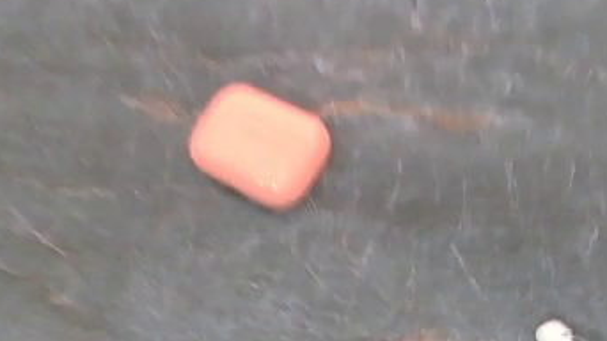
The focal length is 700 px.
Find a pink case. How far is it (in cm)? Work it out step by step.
Position in the image: (260, 144)
Edges: (202, 112), (319, 176)
Span in pixels = √((319 − 202)² + (176 − 112)²) = 133 px
Real span ≈ 6.1 cm
Depth = focal length × real span ÷ span in pixels = 700 × 6.1 ÷ 133 = 32.1 cm
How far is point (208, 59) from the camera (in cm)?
34.8
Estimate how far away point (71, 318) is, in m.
0.31
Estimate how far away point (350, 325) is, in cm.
28.0
